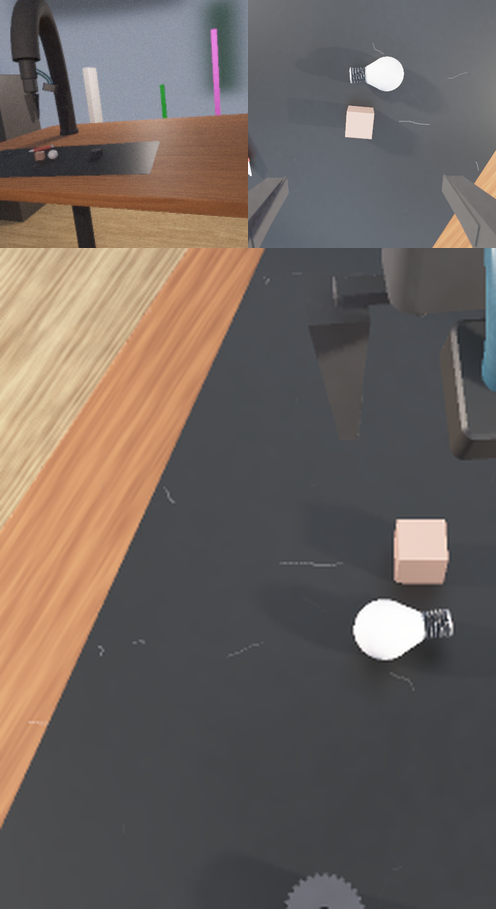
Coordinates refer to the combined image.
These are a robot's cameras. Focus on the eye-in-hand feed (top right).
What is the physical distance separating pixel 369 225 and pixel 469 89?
18.4 centimetres

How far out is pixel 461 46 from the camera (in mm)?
196

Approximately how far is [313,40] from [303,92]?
48mm

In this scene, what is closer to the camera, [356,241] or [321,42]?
[321,42]

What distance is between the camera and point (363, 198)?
0.796 feet

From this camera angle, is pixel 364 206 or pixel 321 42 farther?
pixel 364 206

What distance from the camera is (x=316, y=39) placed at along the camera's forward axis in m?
0.19

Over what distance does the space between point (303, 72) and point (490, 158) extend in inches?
8.19

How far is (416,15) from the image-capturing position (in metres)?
0.19

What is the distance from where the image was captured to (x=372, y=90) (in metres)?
0.21

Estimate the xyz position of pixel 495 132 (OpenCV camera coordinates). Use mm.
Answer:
(125, 9, 223)

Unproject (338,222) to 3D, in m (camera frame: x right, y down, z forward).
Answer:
(-0.039, 0.114, 0.252)

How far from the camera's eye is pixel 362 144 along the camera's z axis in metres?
0.22

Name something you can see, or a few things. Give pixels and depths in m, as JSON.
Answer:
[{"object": "cube", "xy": [359, 122], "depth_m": 0.190}, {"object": "bulb", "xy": [380, 74], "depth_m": 0.175}]

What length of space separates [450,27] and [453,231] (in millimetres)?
225

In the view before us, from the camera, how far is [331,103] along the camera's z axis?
20.8 centimetres

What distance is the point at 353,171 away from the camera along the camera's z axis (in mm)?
232
